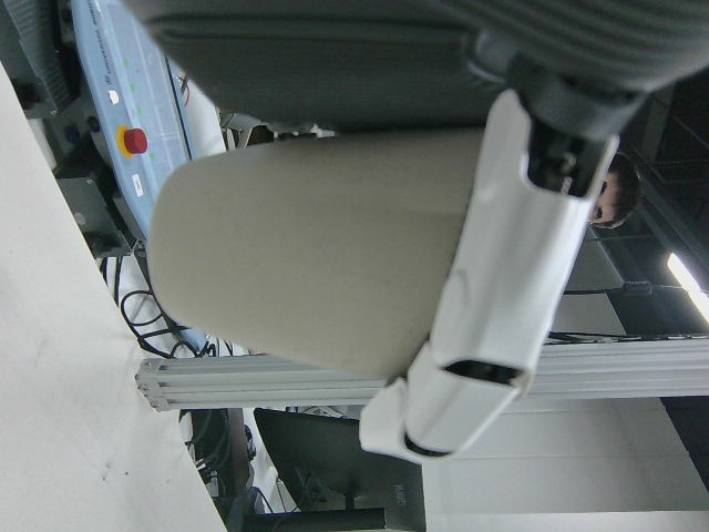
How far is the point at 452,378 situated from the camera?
91mm

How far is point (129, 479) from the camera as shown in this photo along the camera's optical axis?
1.924 ft

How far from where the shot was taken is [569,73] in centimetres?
6.6

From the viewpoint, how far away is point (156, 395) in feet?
2.042

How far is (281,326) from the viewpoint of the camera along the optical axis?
11.9cm

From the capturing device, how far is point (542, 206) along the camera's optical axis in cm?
7.5

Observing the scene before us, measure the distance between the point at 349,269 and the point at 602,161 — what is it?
0.171ft

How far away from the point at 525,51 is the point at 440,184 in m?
0.039

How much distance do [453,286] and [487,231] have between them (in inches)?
0.52

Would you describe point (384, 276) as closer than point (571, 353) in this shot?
Yes

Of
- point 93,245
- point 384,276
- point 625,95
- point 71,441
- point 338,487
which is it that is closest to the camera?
point 625,95

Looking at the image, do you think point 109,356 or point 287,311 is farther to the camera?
point 109,356

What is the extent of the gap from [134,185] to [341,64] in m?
0.572

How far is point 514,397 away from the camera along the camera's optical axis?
9.1 cm

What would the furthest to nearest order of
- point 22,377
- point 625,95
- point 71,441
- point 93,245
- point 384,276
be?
point 93,245
point 71,441
point 22,377
point 384,276
point 625,95

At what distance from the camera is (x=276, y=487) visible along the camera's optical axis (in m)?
1.478

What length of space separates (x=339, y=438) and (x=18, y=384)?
67.0 cm

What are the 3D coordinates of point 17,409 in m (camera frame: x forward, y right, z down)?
(0.428, -0.284, 0.122)

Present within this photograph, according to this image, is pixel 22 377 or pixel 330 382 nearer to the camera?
pixel 22 377

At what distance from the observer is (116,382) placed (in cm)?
57.0

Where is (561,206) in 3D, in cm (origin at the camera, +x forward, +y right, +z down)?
(7.5, 3.0, -0.8)

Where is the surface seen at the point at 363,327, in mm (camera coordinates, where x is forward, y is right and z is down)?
(109, 2, 14)

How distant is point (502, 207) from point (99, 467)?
1.911 feet
